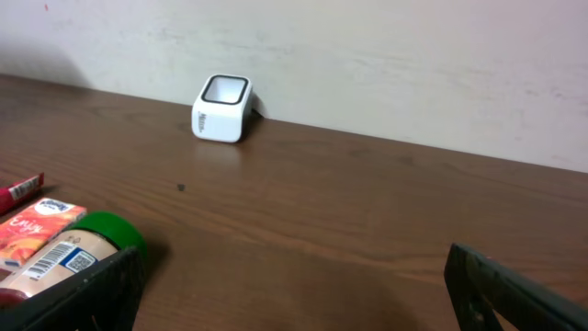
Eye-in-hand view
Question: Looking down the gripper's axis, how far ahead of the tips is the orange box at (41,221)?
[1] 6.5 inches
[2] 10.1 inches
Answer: [1]

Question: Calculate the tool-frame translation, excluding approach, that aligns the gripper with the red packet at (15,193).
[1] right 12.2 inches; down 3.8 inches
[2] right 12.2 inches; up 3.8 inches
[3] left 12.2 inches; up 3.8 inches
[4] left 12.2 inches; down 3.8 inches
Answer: [4]

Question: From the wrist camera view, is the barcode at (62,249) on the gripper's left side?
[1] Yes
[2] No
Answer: [1]

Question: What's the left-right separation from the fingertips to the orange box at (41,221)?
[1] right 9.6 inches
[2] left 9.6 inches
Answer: [2]

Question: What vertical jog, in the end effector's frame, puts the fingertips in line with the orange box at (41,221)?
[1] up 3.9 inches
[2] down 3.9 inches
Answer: [2]

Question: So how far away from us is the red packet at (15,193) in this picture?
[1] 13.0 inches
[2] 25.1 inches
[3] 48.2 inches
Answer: [1]

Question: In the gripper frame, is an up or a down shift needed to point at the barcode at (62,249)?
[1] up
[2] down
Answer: [2]

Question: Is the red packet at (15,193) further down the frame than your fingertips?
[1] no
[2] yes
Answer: [1]

